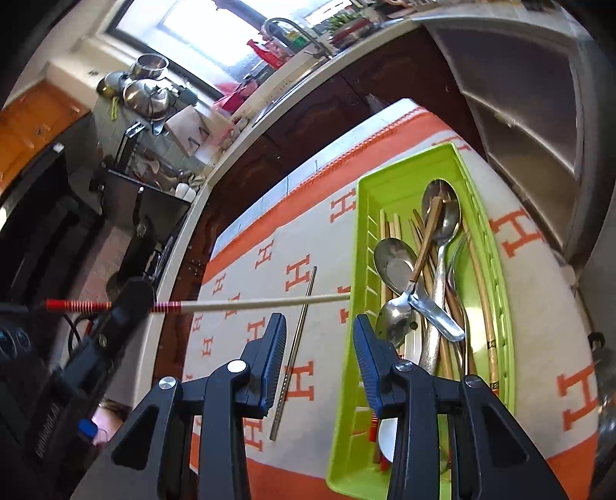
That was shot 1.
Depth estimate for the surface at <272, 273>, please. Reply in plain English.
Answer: The camera sees the surface at <272, 273> at a depth of 378 mm.
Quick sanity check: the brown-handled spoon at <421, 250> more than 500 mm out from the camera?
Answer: No.
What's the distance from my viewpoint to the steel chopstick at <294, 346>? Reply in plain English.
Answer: The steel chopstick at <294, 346> sits 271 mm from the camera.
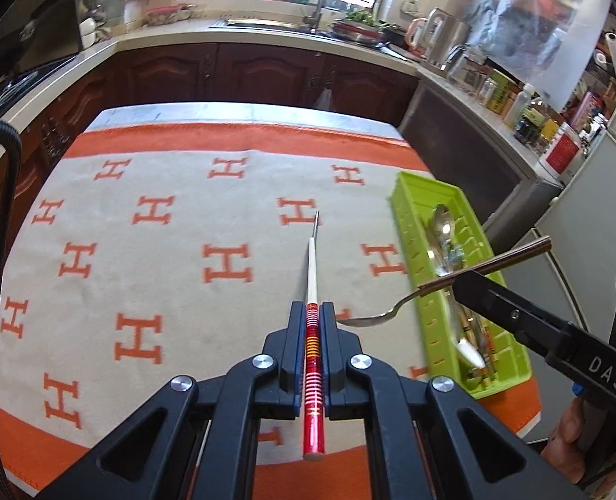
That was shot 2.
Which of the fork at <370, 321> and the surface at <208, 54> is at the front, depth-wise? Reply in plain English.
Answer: The fork at <370, 321> and the surface at <208, 54> differ in depth, and the closer of them is the fork at <370, 321>.
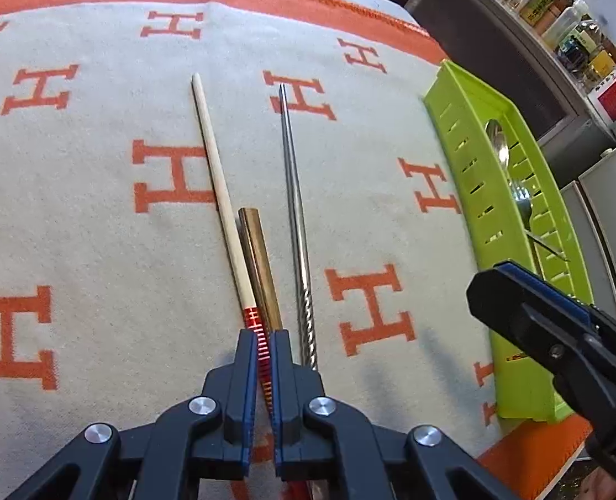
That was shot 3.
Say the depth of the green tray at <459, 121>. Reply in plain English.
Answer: In camera coordinates, the green tray at <459, 121> has a depth of 245 mm.
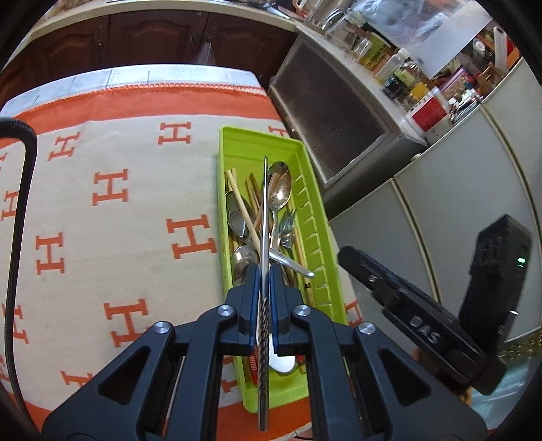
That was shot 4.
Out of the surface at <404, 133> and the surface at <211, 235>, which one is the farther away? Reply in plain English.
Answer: Depth comparison of the surface at <404, 133> and the surface at <211, 235>: the farther is the surface at <404, 133>.
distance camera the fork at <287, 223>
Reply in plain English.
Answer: The camera's distance to the fork at <287, 223> comes out to 247 mm.
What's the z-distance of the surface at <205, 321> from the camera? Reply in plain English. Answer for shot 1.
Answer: Along the camera's viewing axis, the surface at <205, 321> is 486 mm out.
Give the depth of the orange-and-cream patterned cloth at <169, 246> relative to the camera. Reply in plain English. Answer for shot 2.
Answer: The z-distance from the camera to the orange-and-cream patterned cloth at <169, 246> is 248 mm.
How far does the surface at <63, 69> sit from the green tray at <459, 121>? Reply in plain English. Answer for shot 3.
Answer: As the crow flies, the green tray at <459, 121> to the surface at <63, 69> is 297 mm.
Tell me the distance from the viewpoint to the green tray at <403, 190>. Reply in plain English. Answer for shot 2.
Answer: The green tray at <403, 190> has a depth from the camera of 325 mm.
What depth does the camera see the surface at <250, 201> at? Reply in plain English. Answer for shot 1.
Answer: The image puts the surface at <250, 201> at a depth of 1045 mm.
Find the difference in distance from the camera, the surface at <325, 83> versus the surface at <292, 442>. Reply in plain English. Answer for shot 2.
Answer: The depth offset of the surface at <325, 83> relative to the surface at <292, 442> is 649 mm.
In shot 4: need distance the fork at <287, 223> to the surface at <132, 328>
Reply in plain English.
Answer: The straight-line distance between the fork at <287, 223> and the surface at <132, 328> is 206 mm.
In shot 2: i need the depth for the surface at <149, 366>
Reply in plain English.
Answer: The surface at <149, 366> appears at a camera distance of 177 mm.
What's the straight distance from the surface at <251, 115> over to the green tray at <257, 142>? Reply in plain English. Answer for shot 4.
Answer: A string stretched from the surface at <251, 115> to the green tray at <257, 142> would measure 108 mm.
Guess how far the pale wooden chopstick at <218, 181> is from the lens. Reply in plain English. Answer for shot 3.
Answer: By my estimate, the pale wooden chopstick at <218, 181> is 163 mm from the camera.
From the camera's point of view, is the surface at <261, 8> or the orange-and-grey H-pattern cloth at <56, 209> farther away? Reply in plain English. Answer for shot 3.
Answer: Comparing the orange-and-grey H-pattern cloth at <56, 209> with the surface at <261, 8>, the object at greater depth is the surface at <261, 8>.
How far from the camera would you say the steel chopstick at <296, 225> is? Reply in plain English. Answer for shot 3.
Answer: The steel chopstick at <296, 225> appears at a camera distance of 173 mm.
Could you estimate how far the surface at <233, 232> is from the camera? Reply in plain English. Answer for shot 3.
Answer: The surface at <233, 232> lies at roughly 153 mm from the camera.
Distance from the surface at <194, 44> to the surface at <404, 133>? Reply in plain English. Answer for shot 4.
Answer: The vector from the surface at <404, 133> to the surface at <194, 44> has a length of 782 mm.
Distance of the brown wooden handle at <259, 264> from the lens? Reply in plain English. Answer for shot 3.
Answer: The z-distance from the camera to the brown wooden handle at <259, 264> is 150 mm.
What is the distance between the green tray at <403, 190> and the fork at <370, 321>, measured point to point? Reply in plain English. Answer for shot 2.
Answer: Between the green tray at <403, 190> and the fork at <370, 321>, the distance is 177 mm.
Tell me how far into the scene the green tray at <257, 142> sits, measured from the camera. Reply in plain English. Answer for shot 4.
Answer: Looking through the camera, the green tray at <257, 142> is about 265 mm away.
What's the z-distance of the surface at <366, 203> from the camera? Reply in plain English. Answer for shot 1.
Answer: The camera sees the surface at <366, 203> at a depth of 252 mm.
